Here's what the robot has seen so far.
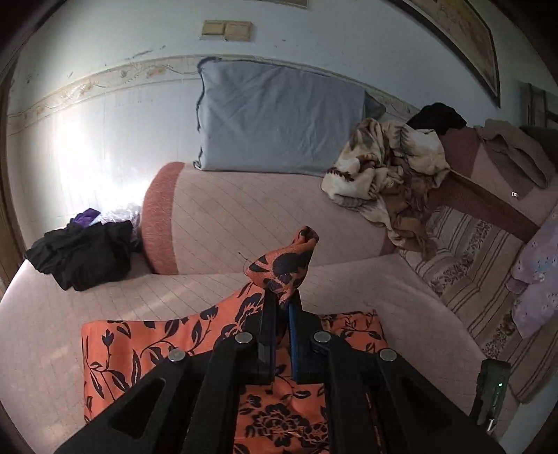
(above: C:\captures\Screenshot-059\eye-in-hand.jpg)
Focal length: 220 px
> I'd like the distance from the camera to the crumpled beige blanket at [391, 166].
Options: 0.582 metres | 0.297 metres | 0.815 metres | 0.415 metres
0.582 metres
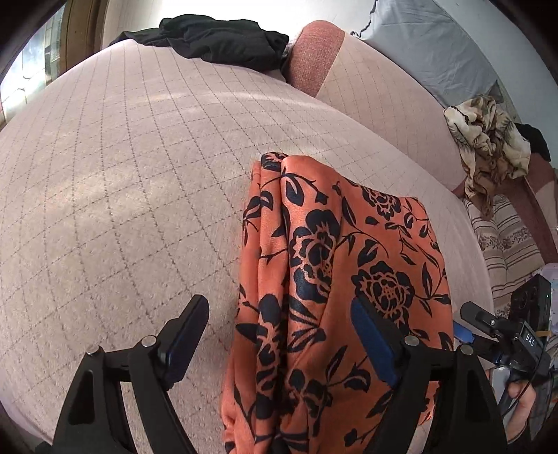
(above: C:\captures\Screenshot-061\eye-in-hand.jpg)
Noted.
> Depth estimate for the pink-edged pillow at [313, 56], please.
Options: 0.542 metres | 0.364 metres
0.364 metres
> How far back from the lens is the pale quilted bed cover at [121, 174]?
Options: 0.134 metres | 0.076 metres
0.134 metres
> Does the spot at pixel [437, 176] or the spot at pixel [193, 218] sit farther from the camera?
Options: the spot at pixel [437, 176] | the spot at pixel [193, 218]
the spot at pixel [437, 176]
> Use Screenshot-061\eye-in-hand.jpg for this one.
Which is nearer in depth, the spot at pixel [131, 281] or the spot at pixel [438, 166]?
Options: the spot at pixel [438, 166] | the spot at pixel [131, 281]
the spot at pixel [131, 281]
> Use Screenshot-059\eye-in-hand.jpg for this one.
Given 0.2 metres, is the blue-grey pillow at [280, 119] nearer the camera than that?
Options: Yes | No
No
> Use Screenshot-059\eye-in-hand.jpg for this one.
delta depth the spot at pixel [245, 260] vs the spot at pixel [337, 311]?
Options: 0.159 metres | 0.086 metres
0.086 metres
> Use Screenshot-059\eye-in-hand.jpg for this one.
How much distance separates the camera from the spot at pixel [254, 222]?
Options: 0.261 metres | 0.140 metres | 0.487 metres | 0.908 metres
0.487 metres
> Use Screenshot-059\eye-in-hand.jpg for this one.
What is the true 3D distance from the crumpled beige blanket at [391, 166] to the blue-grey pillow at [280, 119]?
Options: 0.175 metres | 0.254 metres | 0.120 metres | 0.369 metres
0.369 metres
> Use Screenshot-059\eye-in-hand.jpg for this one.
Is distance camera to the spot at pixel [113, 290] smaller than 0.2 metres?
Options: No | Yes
No
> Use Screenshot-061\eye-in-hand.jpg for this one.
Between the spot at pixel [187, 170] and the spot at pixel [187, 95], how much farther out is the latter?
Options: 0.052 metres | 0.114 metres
0.052 metres
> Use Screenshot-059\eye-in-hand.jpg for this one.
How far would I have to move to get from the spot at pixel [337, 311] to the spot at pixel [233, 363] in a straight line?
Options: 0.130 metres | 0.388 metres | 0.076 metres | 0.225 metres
0.388 metres
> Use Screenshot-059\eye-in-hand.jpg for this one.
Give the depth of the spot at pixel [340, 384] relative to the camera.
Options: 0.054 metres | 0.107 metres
0.054 metres
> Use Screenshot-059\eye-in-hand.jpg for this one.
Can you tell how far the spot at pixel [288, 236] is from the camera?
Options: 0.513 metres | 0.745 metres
0.513 metres
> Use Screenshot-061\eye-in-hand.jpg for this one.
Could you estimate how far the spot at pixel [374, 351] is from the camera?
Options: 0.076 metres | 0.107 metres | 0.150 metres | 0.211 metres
0.076 metres
